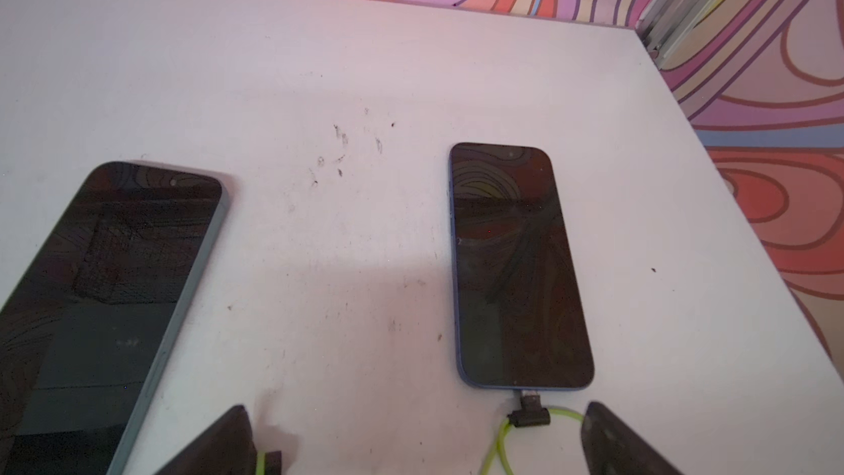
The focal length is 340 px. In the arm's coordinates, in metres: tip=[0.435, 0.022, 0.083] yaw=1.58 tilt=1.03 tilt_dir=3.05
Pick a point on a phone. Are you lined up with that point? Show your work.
Phone: pixel (522, 332)
Spot straight below the gripper: (394, 437)
Offset right in the picture ~ 0.064 m
Offset up in the picture ~ 0.045 m
Picture right, in the arm's axes = (cos(yaw), sin(yaw)) = (cos(1.58), sin(1.58)) = (-0.009, 1.000)
Picture up, in the arm's axes = (-sin(yaw), cos(yaw)) = (-1.000, -0.009)
Move = offset right * picture right + offset up * picture up = 0.064 * (-0.009, 1.000) + 0.045 * (-1.000, -0.009) = (-0.046, 0.064) m
Target = tip + move = (0.435, 0.022) + (-0.046, 0.064) = (0.389, 0.086) m
Distance to move = sqrt((-0.046)**2 + 0.064**2) = 0.079 m
Lined up (within 0.02 m)? 0.079 >= 0.02, so no
